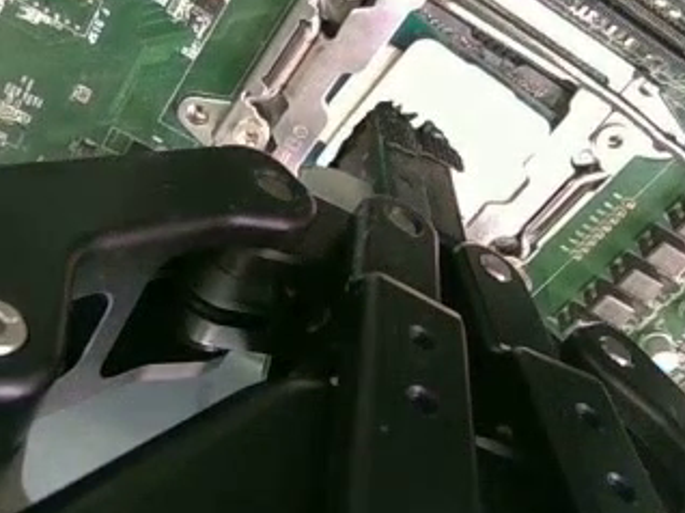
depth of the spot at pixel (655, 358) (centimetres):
23
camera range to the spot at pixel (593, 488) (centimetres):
8
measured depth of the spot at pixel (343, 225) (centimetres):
12
